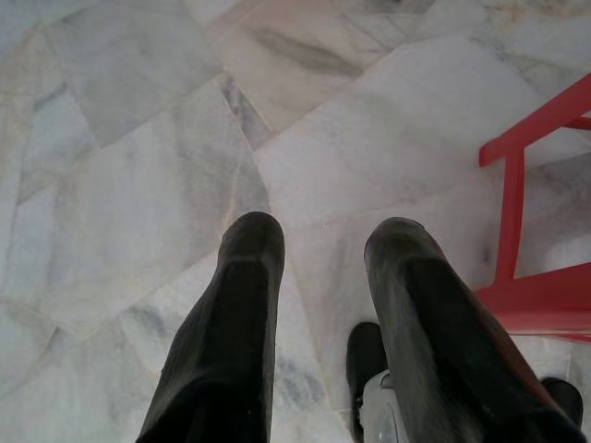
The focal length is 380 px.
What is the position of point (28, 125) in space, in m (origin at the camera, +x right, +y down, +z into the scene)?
(-0.620, -0.218, 0.850)

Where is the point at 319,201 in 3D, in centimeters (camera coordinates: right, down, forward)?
(3.9, -3.7, 70.5)

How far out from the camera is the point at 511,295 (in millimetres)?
489

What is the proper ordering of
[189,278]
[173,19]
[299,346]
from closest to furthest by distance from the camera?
[299,346] < [189,278] < [173,19]

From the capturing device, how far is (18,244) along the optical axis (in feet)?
2.577

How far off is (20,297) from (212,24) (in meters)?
0.709

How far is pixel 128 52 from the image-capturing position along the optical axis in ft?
2.802

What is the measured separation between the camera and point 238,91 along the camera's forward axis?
0.786m

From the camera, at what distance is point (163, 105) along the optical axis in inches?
31.80

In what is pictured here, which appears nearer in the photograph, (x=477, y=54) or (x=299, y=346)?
(x=299, y=346)

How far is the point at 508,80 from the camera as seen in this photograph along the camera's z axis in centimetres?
72.1

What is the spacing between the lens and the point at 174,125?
31.16 inches

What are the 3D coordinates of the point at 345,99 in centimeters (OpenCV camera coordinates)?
(9.3, -24.4, 75.0)

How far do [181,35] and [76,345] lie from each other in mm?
692

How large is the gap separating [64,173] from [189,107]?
12.25 inches

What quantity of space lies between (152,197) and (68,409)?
425 millimetres

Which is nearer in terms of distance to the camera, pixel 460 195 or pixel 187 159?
pixel 460 195

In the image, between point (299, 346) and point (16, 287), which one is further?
point (16, 287)

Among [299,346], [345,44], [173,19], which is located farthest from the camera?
[173,19]

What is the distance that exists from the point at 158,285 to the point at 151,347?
11.3 cm

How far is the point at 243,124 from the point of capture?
0.766 m

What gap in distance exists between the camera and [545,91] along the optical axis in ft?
2.319

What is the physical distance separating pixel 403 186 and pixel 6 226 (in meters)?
0.831
